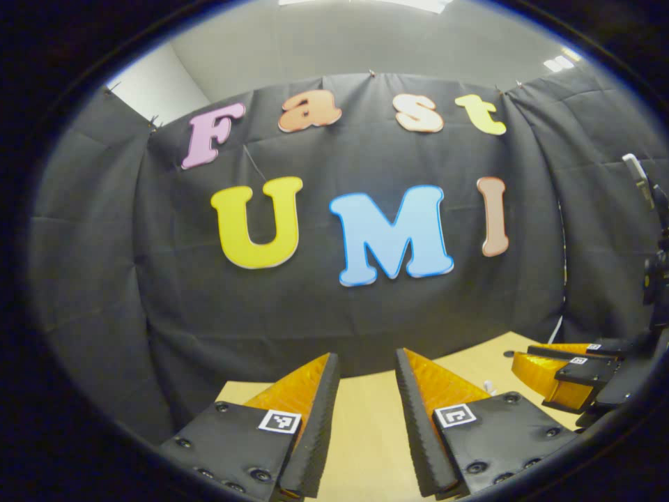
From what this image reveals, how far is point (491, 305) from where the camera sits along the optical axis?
0.784m

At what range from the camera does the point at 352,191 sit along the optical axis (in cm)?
78.3

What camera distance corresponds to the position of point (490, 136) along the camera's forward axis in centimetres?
74.6

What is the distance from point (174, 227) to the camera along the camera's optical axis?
2.567 ft

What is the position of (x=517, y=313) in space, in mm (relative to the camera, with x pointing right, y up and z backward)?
(892, -350, -782)

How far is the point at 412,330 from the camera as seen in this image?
2.583ft

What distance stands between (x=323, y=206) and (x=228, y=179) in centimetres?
41.9

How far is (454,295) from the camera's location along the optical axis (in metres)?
0.785

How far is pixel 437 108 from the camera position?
0.748m

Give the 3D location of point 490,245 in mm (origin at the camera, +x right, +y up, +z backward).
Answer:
(640, 32, -759)

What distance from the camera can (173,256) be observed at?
773mm

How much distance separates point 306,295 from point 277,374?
16.27 inches

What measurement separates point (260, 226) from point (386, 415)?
872 millimetres

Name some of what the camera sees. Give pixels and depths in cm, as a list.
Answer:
- desktop (471, 359): 72.4 cm

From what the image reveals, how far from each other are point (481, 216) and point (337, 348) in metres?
0.850
